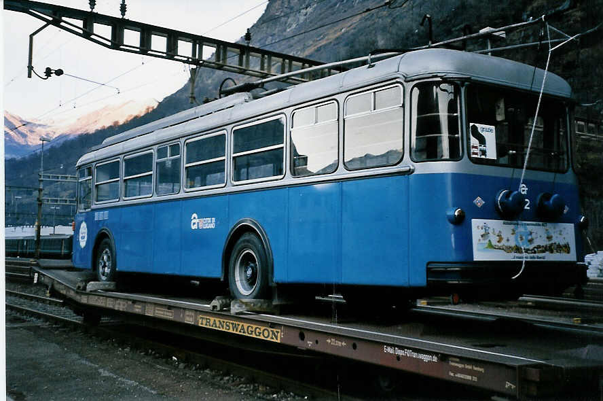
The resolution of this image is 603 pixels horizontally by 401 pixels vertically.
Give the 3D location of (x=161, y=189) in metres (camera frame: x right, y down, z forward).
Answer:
(-2.32, -0.18, 10.19)

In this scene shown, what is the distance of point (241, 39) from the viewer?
20391 mm

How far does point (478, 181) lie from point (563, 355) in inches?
73.3

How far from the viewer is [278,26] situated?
63.5 feet

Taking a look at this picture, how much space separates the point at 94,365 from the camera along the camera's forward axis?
8.80m

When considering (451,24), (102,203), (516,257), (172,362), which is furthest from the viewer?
(451,24)

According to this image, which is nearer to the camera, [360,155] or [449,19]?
[360,155]

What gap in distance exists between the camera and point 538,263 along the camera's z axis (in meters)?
6.15

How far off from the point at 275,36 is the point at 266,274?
1580 centimetres

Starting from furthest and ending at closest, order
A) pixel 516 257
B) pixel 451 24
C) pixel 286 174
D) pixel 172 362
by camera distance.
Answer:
1. pixel 451 24
2. pixel 172 362
3. pixel 286 174
4. pixel 516 257

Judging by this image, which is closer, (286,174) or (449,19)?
(286,174)

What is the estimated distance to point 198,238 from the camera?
9.07m

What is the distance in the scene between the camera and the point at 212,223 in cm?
880

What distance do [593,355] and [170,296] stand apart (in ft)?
24.1

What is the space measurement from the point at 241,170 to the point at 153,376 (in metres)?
2.97

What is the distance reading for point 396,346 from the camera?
496 cm

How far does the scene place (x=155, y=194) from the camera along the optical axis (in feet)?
33.9

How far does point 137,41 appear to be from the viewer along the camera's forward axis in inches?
697

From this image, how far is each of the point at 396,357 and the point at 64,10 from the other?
1448 cm

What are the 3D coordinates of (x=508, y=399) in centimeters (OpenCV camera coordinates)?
(137, 132, 404)

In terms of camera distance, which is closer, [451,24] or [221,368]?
[221,368]

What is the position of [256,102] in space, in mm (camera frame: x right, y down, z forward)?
(-616, -1338, 8344)

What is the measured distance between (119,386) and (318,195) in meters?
3.38
